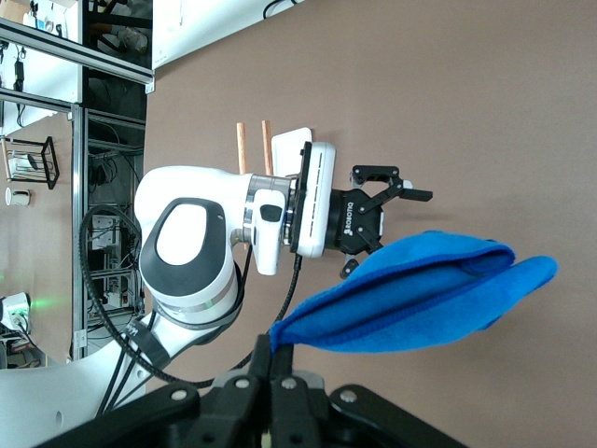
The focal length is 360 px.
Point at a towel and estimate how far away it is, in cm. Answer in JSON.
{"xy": [420, 289], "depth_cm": 18.8}
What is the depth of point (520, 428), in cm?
51.7
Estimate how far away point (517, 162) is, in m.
0.520
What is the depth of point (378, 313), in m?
0.180
